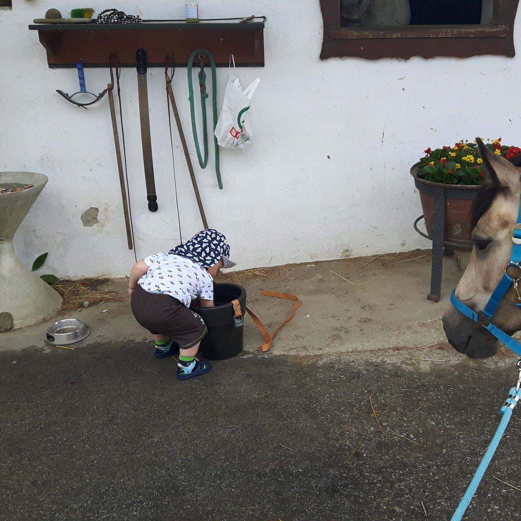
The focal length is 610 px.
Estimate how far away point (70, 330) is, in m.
3.775
